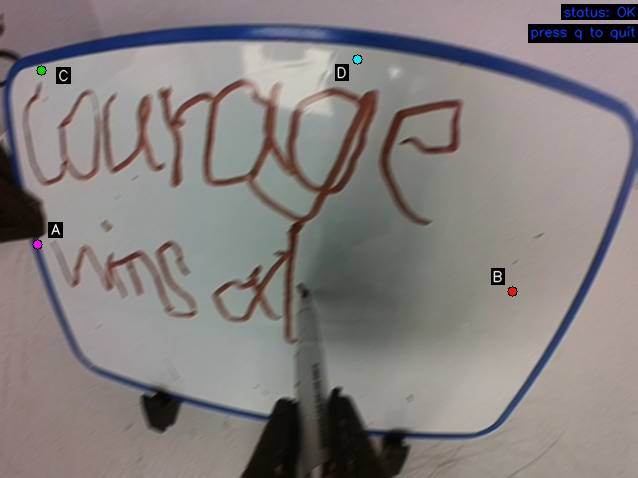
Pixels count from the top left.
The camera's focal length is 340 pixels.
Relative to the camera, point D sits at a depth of 10.3cm.
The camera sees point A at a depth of 16.1cm.
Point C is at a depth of 11.2cm.
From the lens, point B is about 13.5cm away.
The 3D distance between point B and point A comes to 25.6cm.
